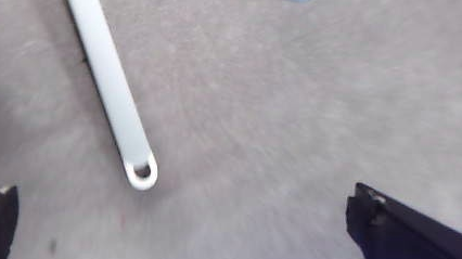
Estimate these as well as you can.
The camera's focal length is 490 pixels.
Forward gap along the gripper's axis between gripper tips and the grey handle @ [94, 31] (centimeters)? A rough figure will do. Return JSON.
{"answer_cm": 21}

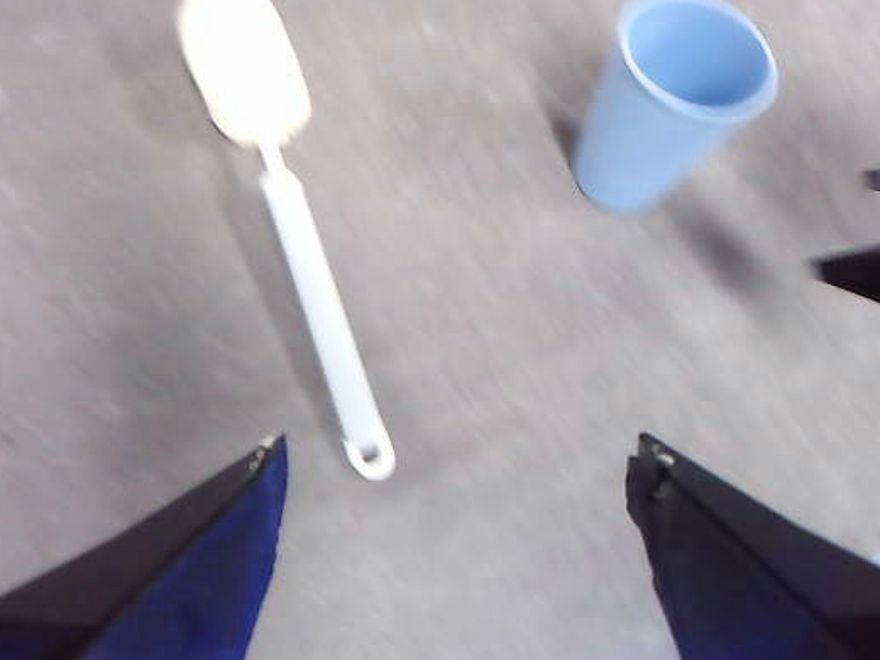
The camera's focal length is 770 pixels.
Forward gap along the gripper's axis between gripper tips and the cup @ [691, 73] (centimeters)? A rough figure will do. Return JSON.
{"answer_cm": 34}

